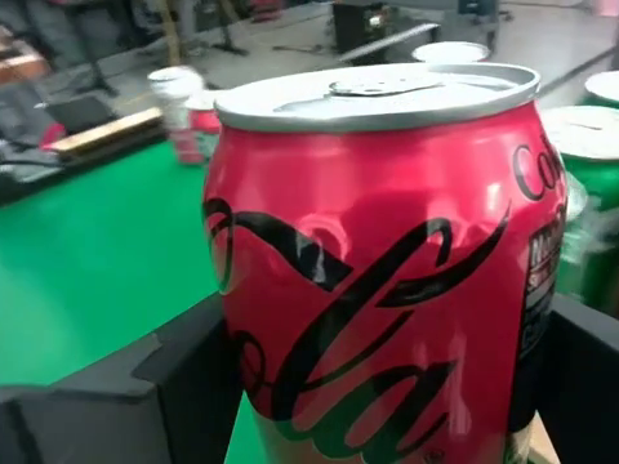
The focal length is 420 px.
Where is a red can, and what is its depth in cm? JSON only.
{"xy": [379, 258], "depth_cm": 5.9}
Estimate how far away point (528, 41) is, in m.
3.293
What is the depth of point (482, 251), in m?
0.061
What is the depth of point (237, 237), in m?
0.065
